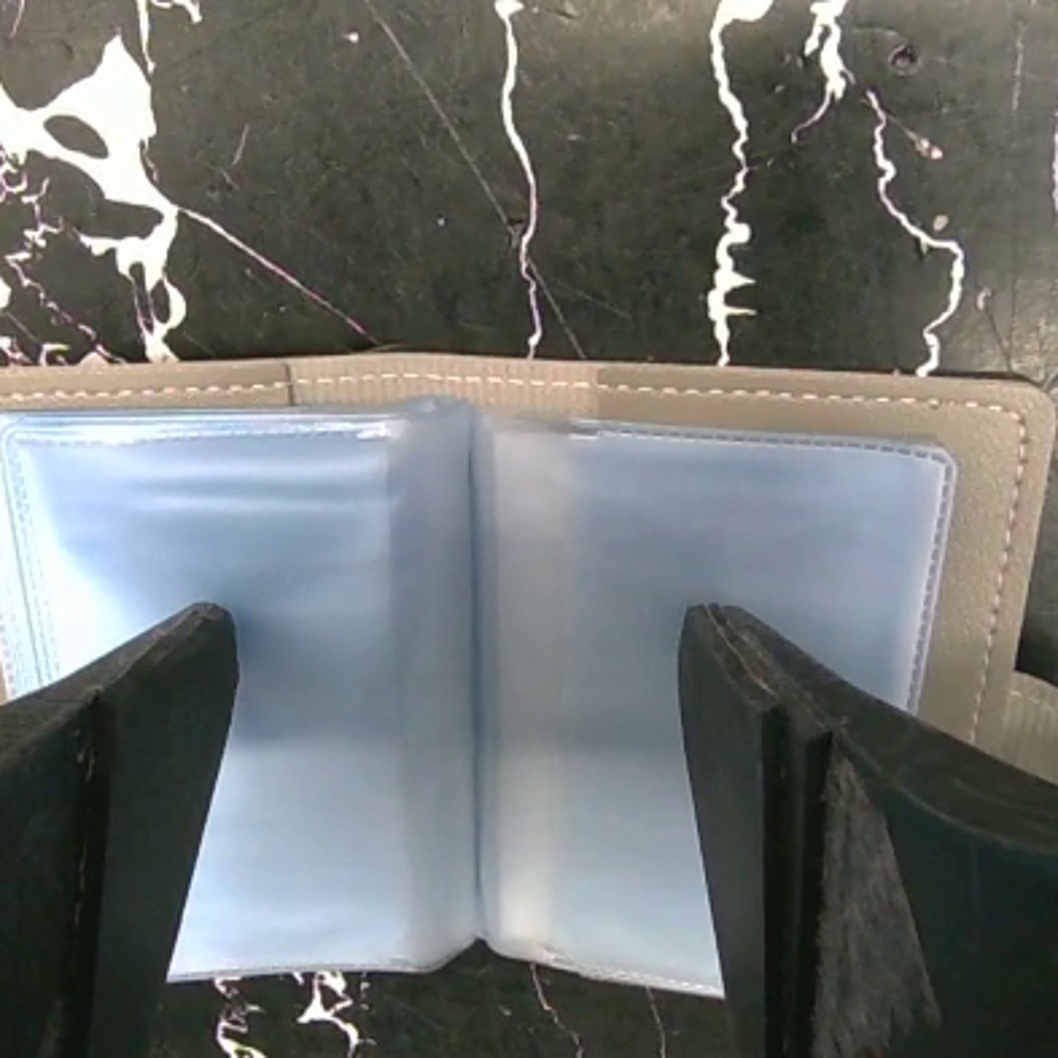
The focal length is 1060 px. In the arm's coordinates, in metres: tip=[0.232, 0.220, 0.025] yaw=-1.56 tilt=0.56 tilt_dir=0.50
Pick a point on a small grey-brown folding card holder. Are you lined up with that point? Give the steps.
Small grey-brown folding card holder: pixel (461, 550)
Spot straight below the gripper: (469, 603)
Offset right in the image ≈ -0.002 m
Offset up in the image ≈ 0.008 m
Image right, in the arm's axes = (cos(yaw), sin(yaw)) = (cos(-1.56), sin(-1.56)) = (0.011, -1.000)
Image up, in the arm's axes = (-sin(yaw), cos(yaw)) = (1.000, 0.011)
Move = offset right × image right + offset up × image up = -0.002 × (0.011, -1.000) + 0.008 × (1.000, 0.011) = (0.008, 0.002) m
Goal = tip + move = (0.232, 0.220) + (0.008, 0.002) = (0.240, 0.222) m
Distance to move = √(0.008² + 0.002²) = 0.008 m
Lined up (within 0.02 m)? 0.008 < 0.02, so yes
